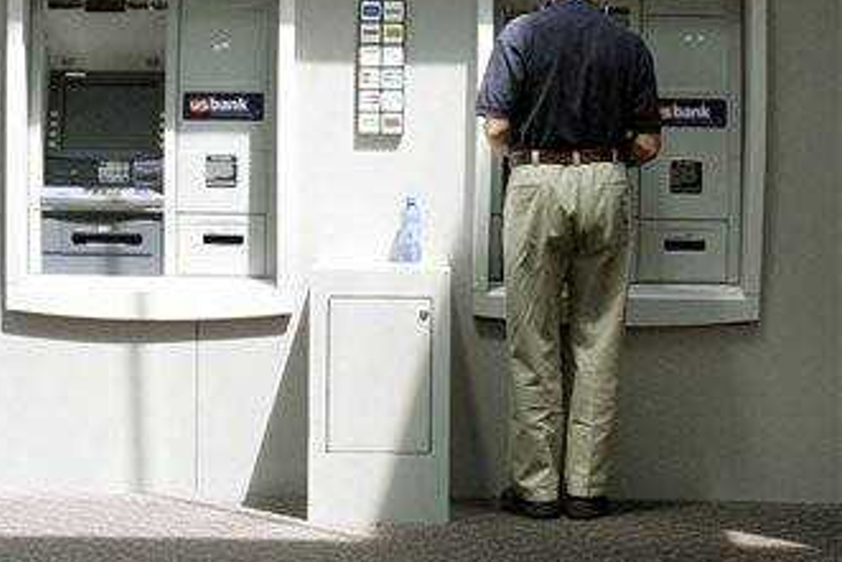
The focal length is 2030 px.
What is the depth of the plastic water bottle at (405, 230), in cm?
715.6
